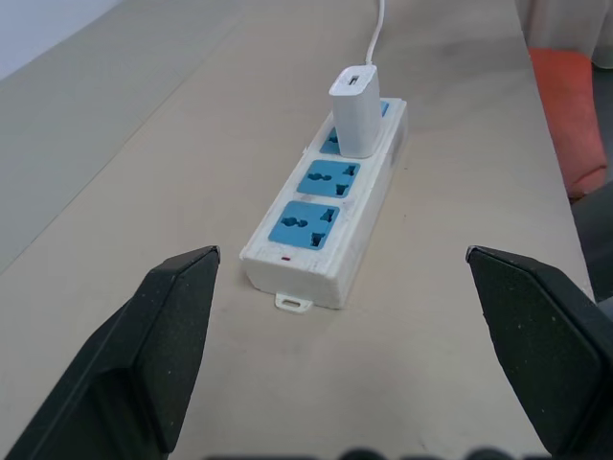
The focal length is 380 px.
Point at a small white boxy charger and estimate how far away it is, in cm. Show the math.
Location: (354, 91)
Endpoints: (351, 67), (360, 157)
Apparent span = √((360 − 351)² + (157 − 67)²) = 90 px
True span ≈ 5.5 cm
Depth = focal length × true span ÷ apparent span = 380 × 5.5 ÷ 90 = 23.2 cm
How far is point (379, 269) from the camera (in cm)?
22.6
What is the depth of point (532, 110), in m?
0.302
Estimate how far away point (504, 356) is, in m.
0.086
